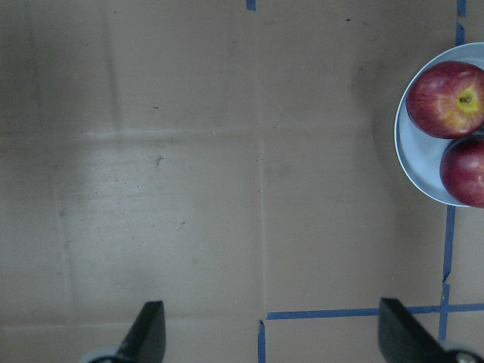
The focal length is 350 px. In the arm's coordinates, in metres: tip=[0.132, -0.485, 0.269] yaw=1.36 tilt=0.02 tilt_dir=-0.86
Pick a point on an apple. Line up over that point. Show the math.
Apple: pixel (446, 96)
Where the gripper would land: (256, 206)
Gap right in the image ≈ 0.185 m
Gap up in the image ≈ 0.118 m
Image right, in the arm's axes = (cos(yaw), sin(yaw)) = (cos(1.36), sin(1.36)) = (0.209, 0.978)
Image up, in the arm's axes = (-sin(yaw), cos(yaw)) = (-0.978, 0.209)
Move = gap right * image right + gap up * image up = 0.185 * (0.209, 0.978) + 0.118 * (-0.978, 0.209) = (-0.077, 0.206) m
Goal = tip + move = (0.132, -0.485) + (-0.077, 0.206) = (0.055, -0.279) m
Distance to move = sqrt((-0.077)^2 + 0.206^2) = 0.220 m
Already lined up (within 0.02 m)? 0.220 >= 0.02, so no
